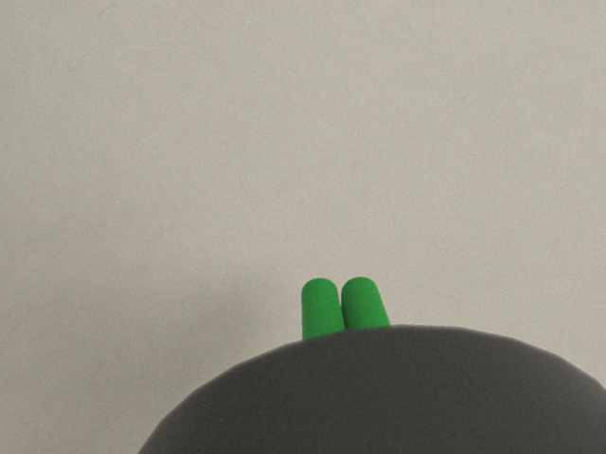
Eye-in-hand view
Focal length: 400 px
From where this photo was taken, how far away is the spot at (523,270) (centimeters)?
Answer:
16.7 centimeters
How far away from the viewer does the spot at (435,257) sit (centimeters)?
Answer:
16.4 centimeters
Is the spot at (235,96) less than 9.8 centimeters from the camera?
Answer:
No
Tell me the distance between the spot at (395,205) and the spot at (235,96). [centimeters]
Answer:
7.2 centimeters
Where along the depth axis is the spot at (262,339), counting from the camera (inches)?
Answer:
7.1 inches
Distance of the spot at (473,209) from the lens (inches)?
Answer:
6.1 inches
